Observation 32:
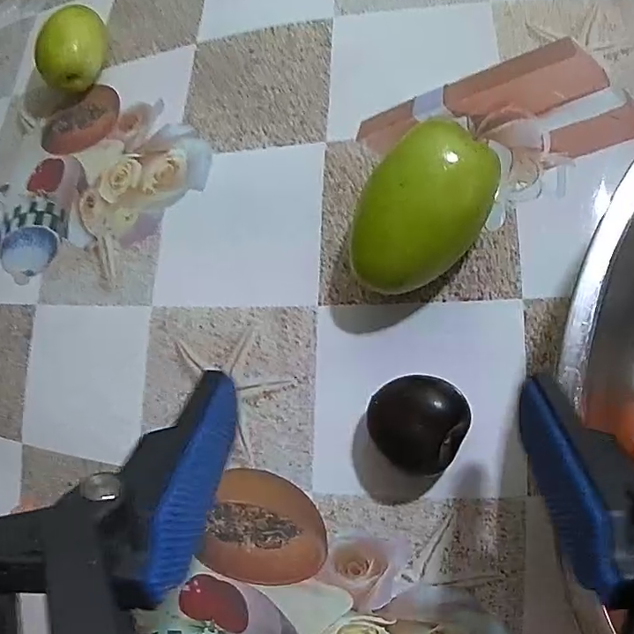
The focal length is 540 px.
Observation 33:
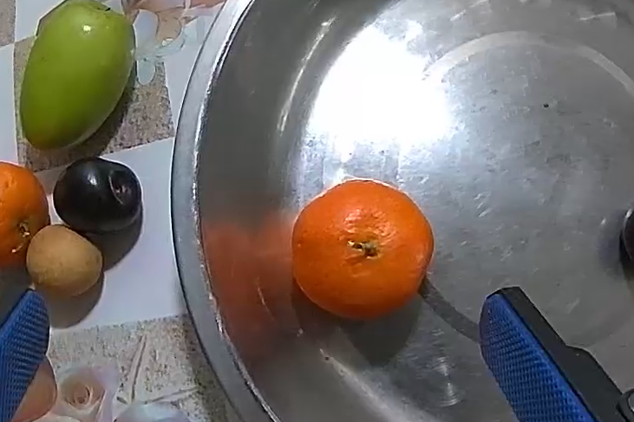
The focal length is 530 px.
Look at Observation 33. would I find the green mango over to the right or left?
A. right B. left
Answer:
B
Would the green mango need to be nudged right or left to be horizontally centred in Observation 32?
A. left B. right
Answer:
A
